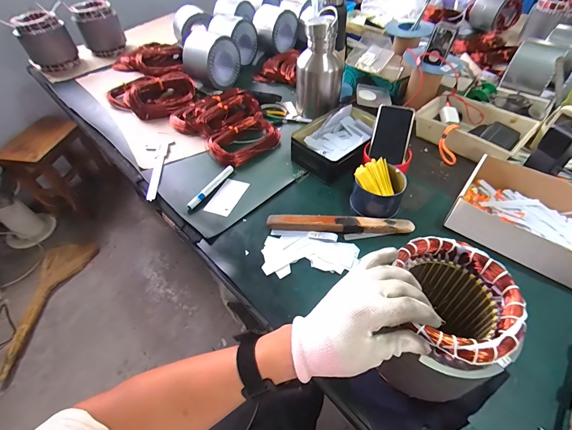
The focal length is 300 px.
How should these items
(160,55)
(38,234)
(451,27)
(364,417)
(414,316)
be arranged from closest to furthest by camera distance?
(414,316)
(364,417)
(451,27)
(160,55)
(38,234)

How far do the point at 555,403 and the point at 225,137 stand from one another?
782 mm

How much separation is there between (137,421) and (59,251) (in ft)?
5.176

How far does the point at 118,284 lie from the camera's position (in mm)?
1432

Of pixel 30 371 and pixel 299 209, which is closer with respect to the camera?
pixel 299 209

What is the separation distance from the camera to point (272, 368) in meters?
0.318

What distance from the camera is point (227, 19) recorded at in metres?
1.131

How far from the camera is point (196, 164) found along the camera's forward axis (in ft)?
2.482

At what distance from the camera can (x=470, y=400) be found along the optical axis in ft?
1.271

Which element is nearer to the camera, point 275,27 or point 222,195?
point 222,195

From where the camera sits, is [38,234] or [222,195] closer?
[222,195]

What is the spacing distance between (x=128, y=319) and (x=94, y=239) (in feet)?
1.731

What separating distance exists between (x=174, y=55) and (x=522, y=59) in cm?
117.9

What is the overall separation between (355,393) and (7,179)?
5.779 ft

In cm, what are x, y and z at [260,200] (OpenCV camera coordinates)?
(-5.5, -3.1, 65.7)

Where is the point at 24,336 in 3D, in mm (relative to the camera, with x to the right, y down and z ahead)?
(-1083, 503, 1296)

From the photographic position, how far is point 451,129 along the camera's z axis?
28.01 inches

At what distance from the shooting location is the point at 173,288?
4.543 ft

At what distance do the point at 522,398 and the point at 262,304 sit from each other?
15.27 inches

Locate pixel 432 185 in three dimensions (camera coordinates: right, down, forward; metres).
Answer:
(0.337, -0.068, 0.681)

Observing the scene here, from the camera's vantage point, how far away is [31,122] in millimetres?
1510

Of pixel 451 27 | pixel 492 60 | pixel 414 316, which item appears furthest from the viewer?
pixel 492 60

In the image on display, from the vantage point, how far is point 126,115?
3.065 feet
